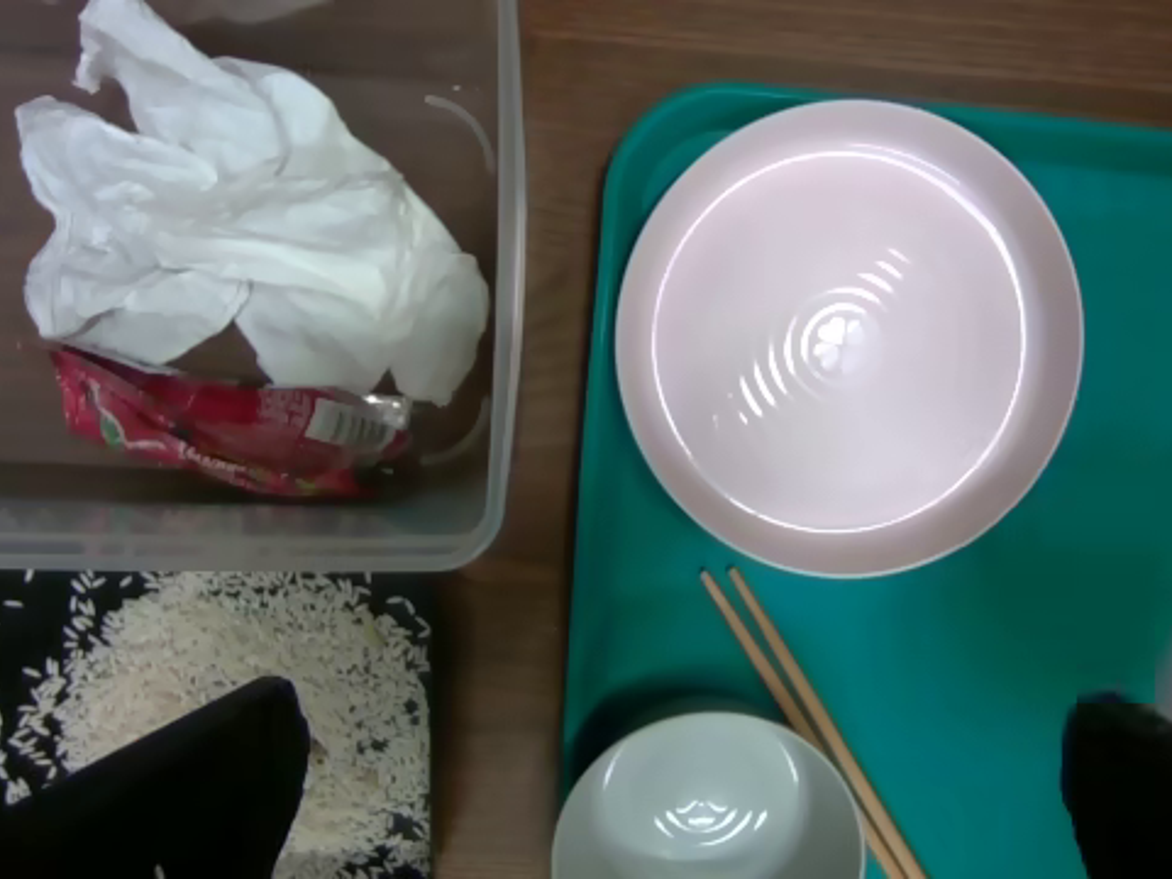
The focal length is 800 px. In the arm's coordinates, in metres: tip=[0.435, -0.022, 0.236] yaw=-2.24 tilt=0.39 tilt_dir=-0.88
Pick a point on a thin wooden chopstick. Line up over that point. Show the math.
Thin wooden chopstick: pixel (716, 594)
Going straight down, the gripper lands at: (639, 479)
Gap right in the picture ≈ 0.032 m
Gap up in the picture ≈ -0.049 m
Picture right, in the arm's axes = (cos(yaw), sin(yaw)) = (cos(-2.24), sin(-2.24)) = (-0.620, -0.784)
Picture up, in the arm's axes = (-sin(yaw), cos(yaw)) = (0.784, -0.620)
Move = gap right × picture right + gap up × picture up = 0.032 × (-0.620, -0.784) + (-0.049) × (0.784, -0.620) = (-0.058, 0.005) m
New position = tip + move = (0.435, -0.022) + (-0.058, 0.005) = (0.377, -0.017) m
Length of the move = √((-0.058)² + 0.005²) = 0.058 m
Already lined up (within 0.02 m)? 0.058 ≥ 0.02, so no
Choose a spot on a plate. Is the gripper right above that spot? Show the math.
Plate: pixel (850, 308)
Going straight down, the gripper lands at: (639, 479)
Gap right in the picture ≈ 0.087 m
Gap up in the picture ≈ 0.071 m
Picture right, in the arm's axes = (cos(yaw), sin(yaw)) = (cos(-2.24), sin(-2.24)) = (-0.620, -0.784)
Picture up, in the arm's axes = (-sin(yaw), cos(yaw)) = (0.784, -0.620)
Move = gap right × picture right + gap up × picture up = 0.087 × (-0.620, -0.784) + 0.071 × (0.784, -0.620) = (0.002, -0.112) m
New position = tip + move = (0.435, -0.022) + (0.002, -0.112) = (0.437, -0.134) m
Length of the move = √(0.002² + (-0.112)²) = 0.112 m
Lined up (within 0.02 m)? 0.112 ≥ 0.02, so no
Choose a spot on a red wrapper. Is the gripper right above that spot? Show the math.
Red wrapper: pixel (282, 440)
Going straight down, the gripper lands at: (639, 479)
Gap right in the picture ≈ -0.137 m
Gap up in the picture ≈ 0.018 m
Picture right, in the arm's axes = (cos(yaw), sin(yaw)) = (cos(-2.24), sin(-2.24)) = (-0.620, -0.784)
Picture up, in the arm's axes = (-sin(yaw), cos(yaw)) = (0.784, -0.620)
Move = gap right × picture right + gap up × picture up = -0.137 × (-0.620, -0.784) + 0.018 × (0.784, -0.620) = (0.099, 0.096) m
New position = tip + move = (0.435, -0.022) + (0.099, 0.096) = (0.534, 0.074) m
Length of the move = √(0.099² + 0.096²) = 0.138 m
Lined up (within 0.02 m)? 0.138 ≥ 0.02, so no
